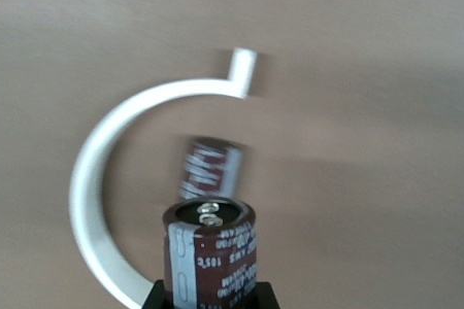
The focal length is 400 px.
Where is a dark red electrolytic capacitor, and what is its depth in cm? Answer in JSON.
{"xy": [211, 270], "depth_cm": 11.9}
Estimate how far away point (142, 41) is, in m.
0.231
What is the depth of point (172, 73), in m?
0.235
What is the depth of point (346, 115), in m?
0.237
